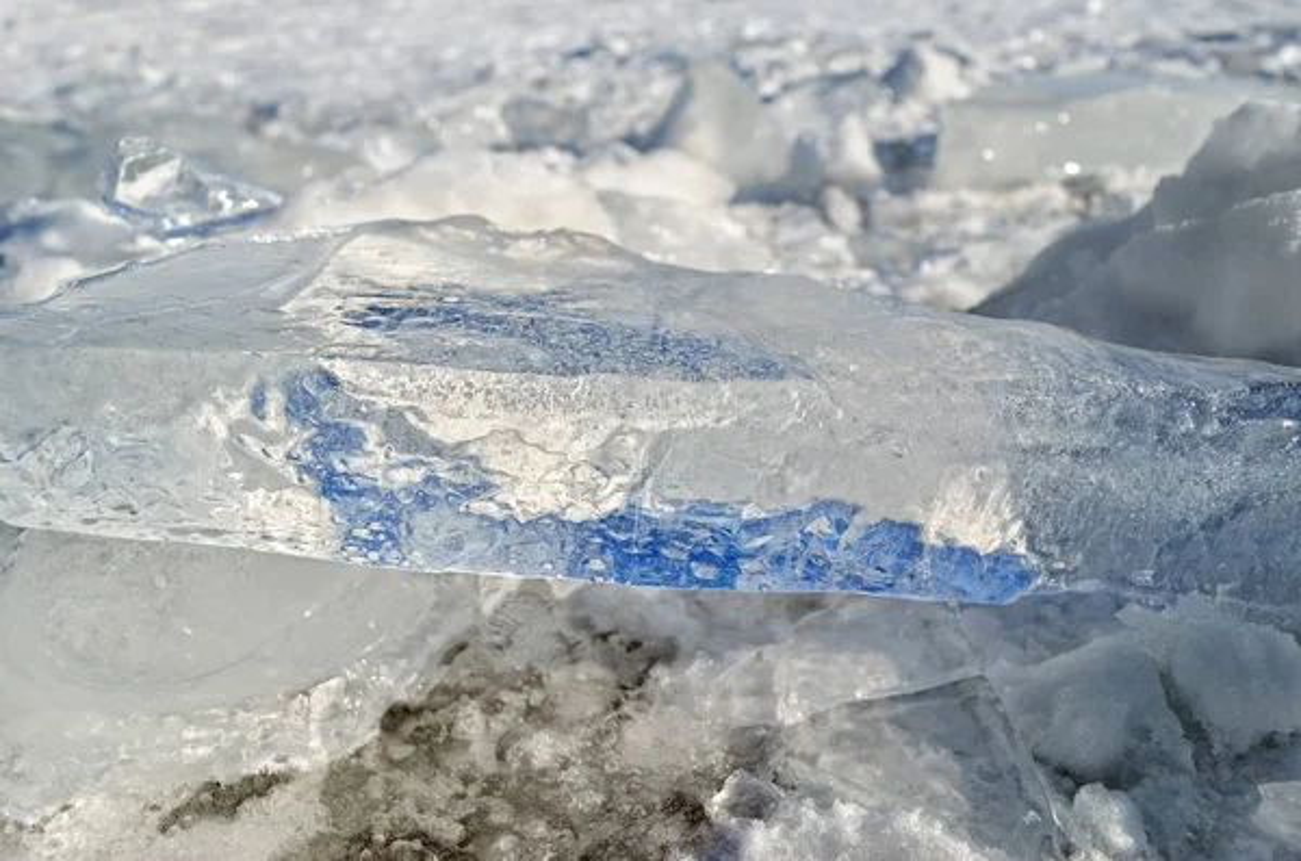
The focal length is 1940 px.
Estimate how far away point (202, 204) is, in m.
2.164
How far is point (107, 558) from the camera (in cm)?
156.9
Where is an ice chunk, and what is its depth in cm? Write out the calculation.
Pixel: (1083, 126)
Endpoints: (939, 148), (1286, 96)
Size in pixels = √((1286 - 939)² + (148 - 96)²) = 351 px
True size ≈ 43.0 cm
Depth = focal length · true size / size in pixels = 1940 · 43.0 / 351 = 237.7 cm
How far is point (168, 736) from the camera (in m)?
1.529
